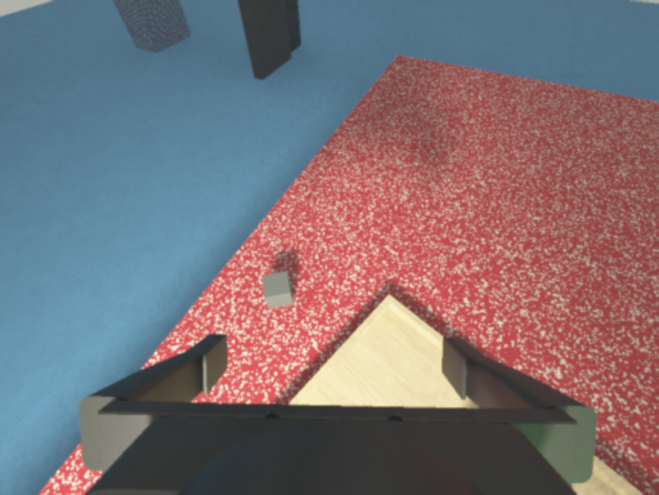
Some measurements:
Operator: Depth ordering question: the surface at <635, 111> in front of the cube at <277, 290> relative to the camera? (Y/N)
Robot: N
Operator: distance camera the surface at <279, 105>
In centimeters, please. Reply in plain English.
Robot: The surface at <279, 105> has a depth from the camera of 171.7 centimeters.
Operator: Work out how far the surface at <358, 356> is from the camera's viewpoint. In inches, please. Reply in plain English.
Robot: From where the picture was taken, the surface at <358, 356> is about 10.9 inches away.
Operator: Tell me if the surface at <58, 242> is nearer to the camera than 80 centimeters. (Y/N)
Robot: N
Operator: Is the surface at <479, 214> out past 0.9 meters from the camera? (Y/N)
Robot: N
